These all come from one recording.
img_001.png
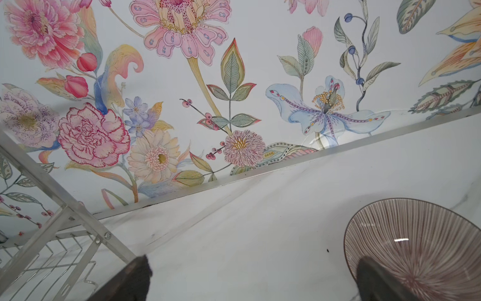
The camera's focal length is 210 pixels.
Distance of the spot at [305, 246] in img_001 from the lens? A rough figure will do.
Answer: 0.28 metres.
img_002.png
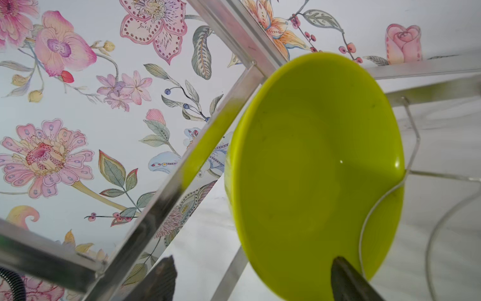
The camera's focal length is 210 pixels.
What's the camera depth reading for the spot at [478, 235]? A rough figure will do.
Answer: 0.12 metres.
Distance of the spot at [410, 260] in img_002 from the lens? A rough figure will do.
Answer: 0.14 metres.
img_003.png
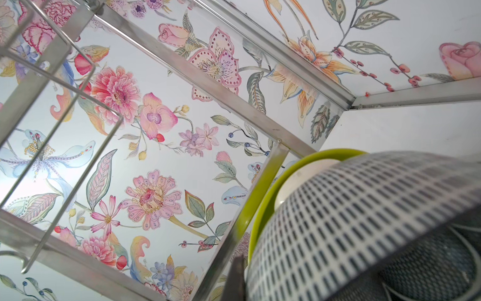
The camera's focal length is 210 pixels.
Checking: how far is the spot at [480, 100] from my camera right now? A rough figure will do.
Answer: 0.20 metres.
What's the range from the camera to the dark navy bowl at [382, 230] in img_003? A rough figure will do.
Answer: 0.04 metres.
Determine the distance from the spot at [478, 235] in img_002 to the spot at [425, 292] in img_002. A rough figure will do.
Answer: 0.05 metres.
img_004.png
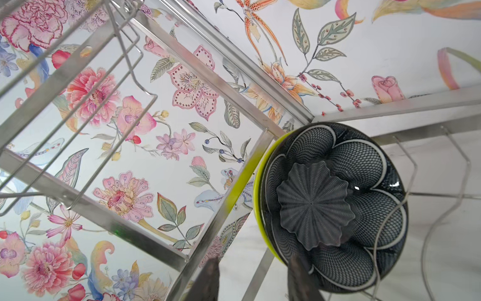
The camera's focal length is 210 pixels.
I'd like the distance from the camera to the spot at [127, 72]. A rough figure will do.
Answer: 0.53 metres.
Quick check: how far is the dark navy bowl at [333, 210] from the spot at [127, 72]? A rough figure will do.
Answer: 0.54 metres.
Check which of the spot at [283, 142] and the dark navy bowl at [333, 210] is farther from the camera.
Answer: The dark navy bowl at [333, 210].
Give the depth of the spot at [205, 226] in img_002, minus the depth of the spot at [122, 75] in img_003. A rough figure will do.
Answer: -0.13 metres.
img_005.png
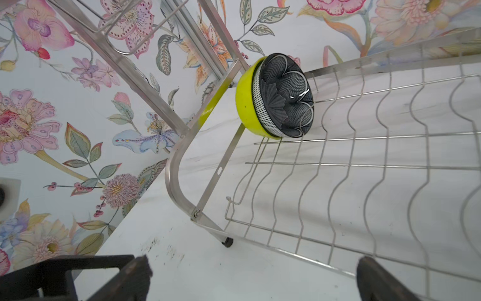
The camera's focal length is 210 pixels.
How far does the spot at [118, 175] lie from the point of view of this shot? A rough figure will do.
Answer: 0.60 metres.
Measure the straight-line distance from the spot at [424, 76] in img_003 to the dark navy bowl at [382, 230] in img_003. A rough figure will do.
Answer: 0.36 metres.
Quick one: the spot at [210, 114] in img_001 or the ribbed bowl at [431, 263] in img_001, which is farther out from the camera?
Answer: The spot at [210, 114] in img_001.
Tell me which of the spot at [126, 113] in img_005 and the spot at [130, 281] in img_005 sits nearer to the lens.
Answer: The spot at [130, 281] in img_005.
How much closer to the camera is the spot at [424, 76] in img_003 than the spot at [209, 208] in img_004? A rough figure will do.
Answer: 0.32 metres.
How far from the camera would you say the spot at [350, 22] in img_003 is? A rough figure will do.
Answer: 0.30 metres.
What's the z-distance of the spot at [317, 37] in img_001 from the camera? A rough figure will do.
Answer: 0.34 metres.
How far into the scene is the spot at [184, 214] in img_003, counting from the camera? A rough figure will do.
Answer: 0.58 metres.
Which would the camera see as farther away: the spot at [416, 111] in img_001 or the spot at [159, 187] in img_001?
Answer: The spot at [159, 187] in img_001.
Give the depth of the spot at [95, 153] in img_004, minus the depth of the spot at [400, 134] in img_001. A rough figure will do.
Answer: 0.18 metres.
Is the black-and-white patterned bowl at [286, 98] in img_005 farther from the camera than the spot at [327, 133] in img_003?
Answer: No.
